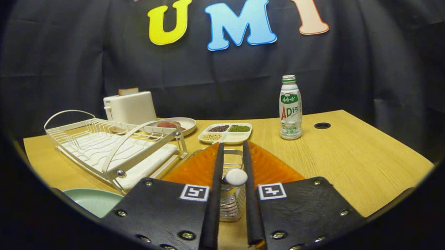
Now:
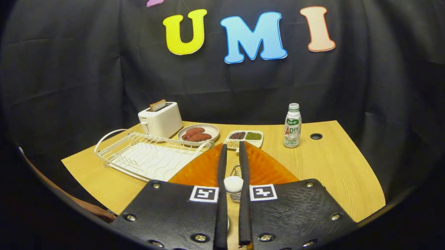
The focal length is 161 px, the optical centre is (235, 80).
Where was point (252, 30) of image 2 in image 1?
[238, 15]
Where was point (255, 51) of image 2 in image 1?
[242, 36]
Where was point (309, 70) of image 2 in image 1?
[302, 56]
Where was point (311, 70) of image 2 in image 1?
[304, 55]
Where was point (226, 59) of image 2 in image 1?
[210, 46]
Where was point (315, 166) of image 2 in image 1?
[329, 157]
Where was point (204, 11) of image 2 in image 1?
[189, 0]
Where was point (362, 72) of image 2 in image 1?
[362, 55]
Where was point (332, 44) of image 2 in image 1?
[325, 27]
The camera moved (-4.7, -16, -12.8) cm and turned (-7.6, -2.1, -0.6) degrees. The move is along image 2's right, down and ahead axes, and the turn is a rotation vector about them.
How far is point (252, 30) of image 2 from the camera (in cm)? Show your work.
In image 1: (238, 15)
Lens distortion: too large to triangulate
Estimated depth ≈ 81.9 cm
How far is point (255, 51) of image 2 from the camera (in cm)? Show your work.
In image 1: (242, 36)
Lens distortion: too large to triangulate
Estimated depth ≈ 83.5 cm
